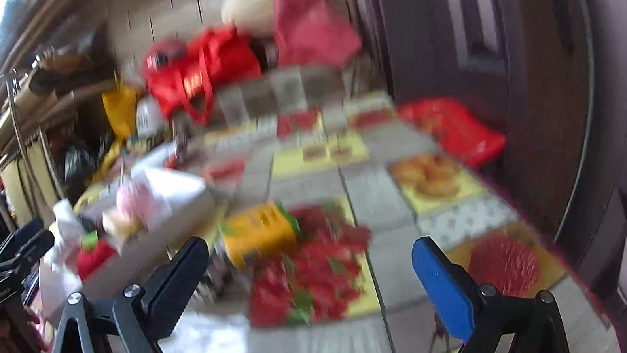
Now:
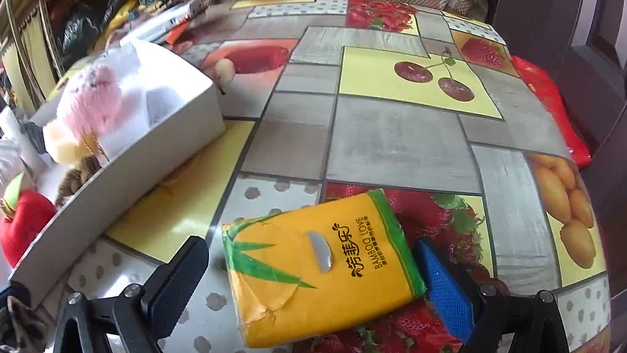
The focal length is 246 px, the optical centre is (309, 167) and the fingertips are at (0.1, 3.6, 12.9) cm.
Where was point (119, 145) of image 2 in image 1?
[155, 225]
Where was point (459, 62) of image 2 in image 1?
[349, 133]
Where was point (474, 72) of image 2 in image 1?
[358, 135]
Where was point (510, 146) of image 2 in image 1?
[373, 167]
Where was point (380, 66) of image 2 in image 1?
[296, 157]
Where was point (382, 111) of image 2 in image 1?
[294, 179]
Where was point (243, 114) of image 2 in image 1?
[223, 200]
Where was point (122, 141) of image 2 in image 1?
[157, 223]
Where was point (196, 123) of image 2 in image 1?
[200, 206]
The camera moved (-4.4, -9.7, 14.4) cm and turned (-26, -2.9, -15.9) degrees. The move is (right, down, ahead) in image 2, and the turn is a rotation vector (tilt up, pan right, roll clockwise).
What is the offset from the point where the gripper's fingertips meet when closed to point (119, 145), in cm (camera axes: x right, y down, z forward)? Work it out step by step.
In image 1: (155, 225)
Lens distortion: too large to triangulate
Estimated depth ≈ 15.4 cm
Right of the camera ≈ -15.4 cm
Down from the camera ≈ -1.8 cm
From the fingertips = (right, down, depth) − fingertips = (-15.4, -1.8, 15.4) − (0.1, 3.6, 12.9) = (-15.5, -5.4, 2.5) cm
Is that point where the fingertips would close? no
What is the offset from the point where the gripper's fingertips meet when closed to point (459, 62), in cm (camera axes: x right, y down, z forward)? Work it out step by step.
In image 1: (349, 133)
Lens distortion: too large to triangulate
Estimated depth ≈ 23.6 cm
Right of the camera ≈ 18.1 cm
Down from the camera ≈ -12.7 cm
From the fingertips = (right, down, depth) − fingertips = (18.1, -12.7, 23.6) − (0.1, 3.6, 12.9) = (18.0, -16.3, 10.7) cm
Is that point where the fingertips would close? no
